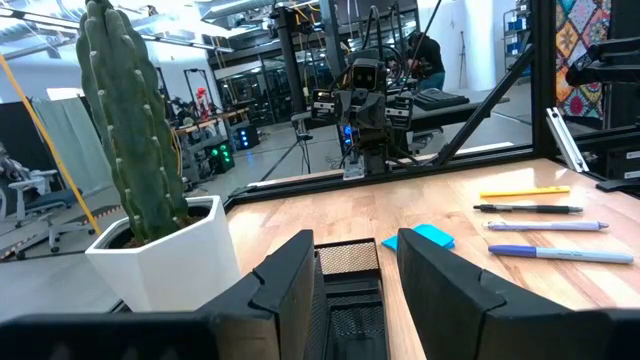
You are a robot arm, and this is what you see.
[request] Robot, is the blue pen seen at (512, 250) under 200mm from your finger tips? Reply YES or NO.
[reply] NO.
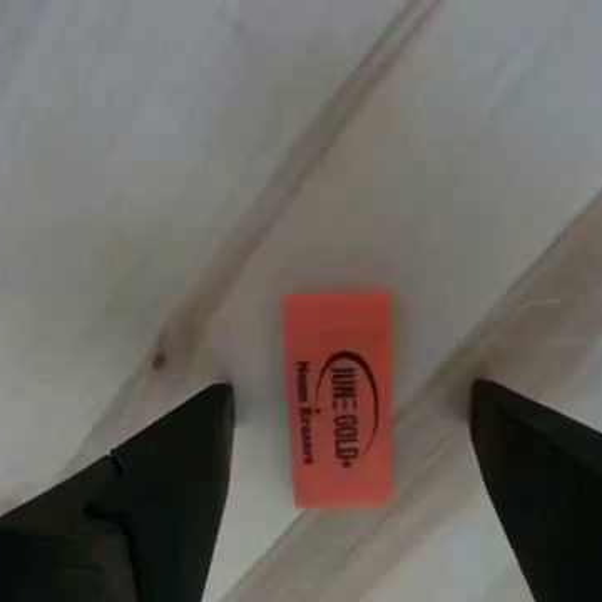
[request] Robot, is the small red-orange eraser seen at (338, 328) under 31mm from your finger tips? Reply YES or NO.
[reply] YES.
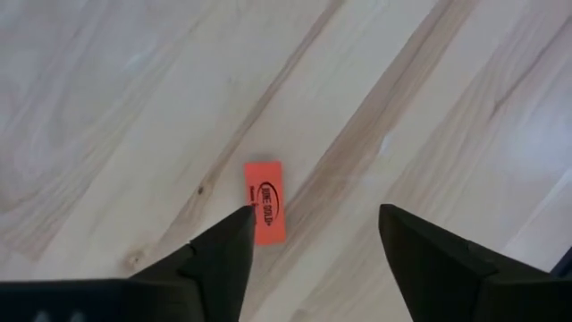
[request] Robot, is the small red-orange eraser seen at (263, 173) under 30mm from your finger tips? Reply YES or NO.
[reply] NO.
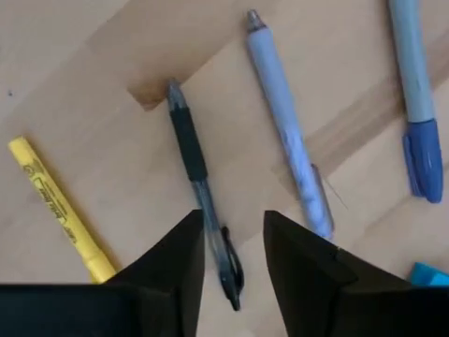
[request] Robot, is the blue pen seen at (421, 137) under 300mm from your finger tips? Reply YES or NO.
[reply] YES.
